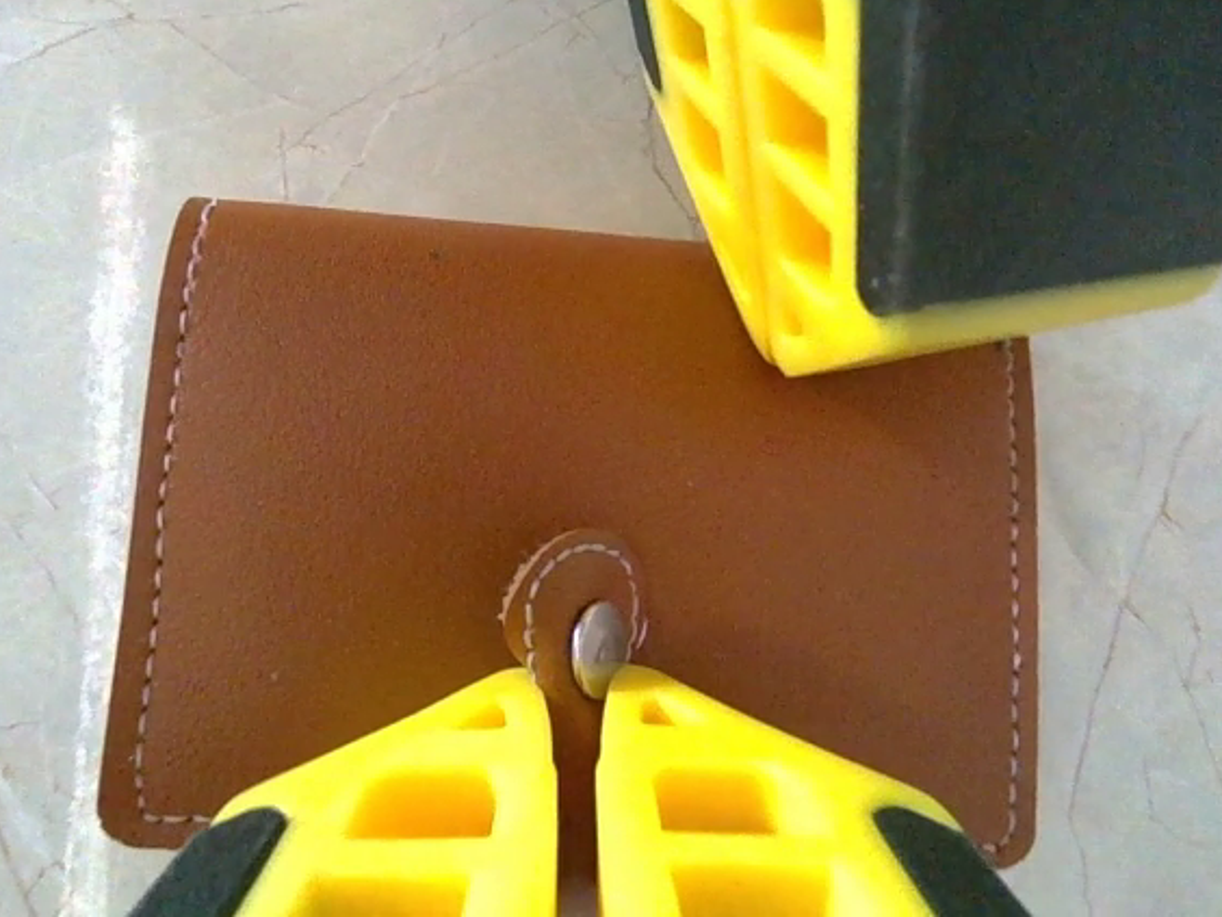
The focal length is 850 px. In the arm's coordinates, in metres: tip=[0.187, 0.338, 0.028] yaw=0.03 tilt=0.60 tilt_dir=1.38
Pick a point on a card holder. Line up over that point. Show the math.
Card holder: pixel (423, 441)
Going straight down, the gripper lands at: (555, 685)
Gap right in the image ≈ -0.016 m
Gap up in the image ≈ 0.030 m
Image right, in the arm's axes = (cos(yaw), sin(yaw)) = (cos(0.03), sin(0.03)) = (1.000, 0.030)
Image up, in the arm's axes = (-sin(yaw), cos(yaw)) = (-0.030, 1.000)
Move = gap right × image right + gap up × image up = -0.016 × (1.000, 0.030) + 0.030 × (-0.030, 1.000) = (-0.017, 0.030) m
Target = tip + move = (0.187, 0.338) + (-0.017, 0.030) = (0.170, 0.368) m
Length of the move = √((-0.017)² + 0.030²) = 0.034 m
Lined up to begin with (within 0.02 m)? 0.034 ≥ 0.02, so no
